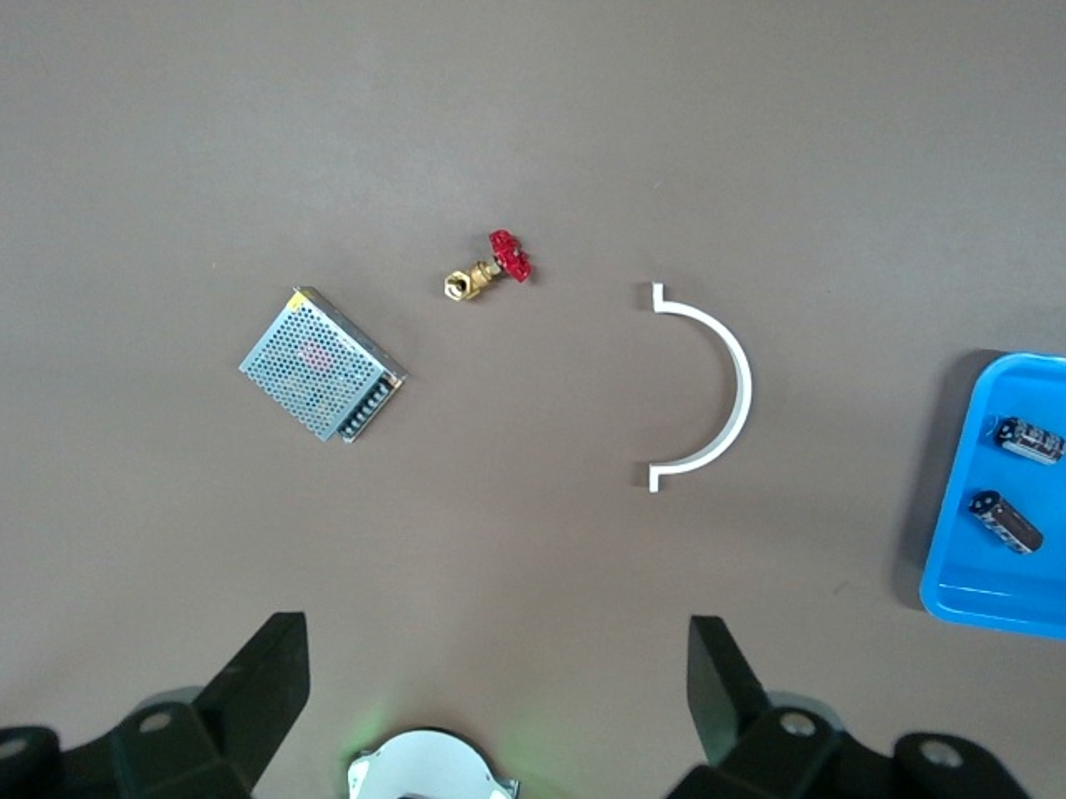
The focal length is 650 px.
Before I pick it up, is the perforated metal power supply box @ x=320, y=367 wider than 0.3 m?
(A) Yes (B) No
B
